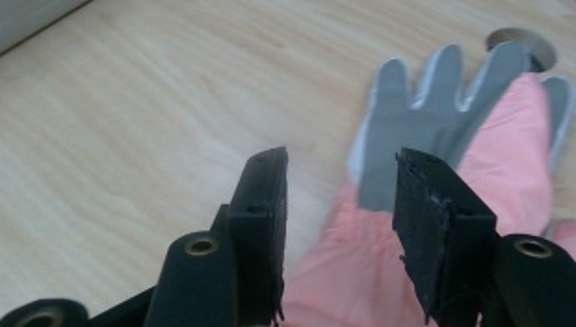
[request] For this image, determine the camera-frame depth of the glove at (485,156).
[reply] 18.2 cm
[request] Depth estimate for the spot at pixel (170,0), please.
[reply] 33.3 cm
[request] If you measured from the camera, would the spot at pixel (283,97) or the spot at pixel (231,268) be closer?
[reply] The spot at pixel (231,268)
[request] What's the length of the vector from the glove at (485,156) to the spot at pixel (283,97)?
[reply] 13.5 cm
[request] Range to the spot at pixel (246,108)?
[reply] 26.6 cm
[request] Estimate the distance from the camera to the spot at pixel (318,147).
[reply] 24.7 cm
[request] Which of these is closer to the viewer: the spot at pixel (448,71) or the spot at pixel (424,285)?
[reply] The spot at pixel (424,285)
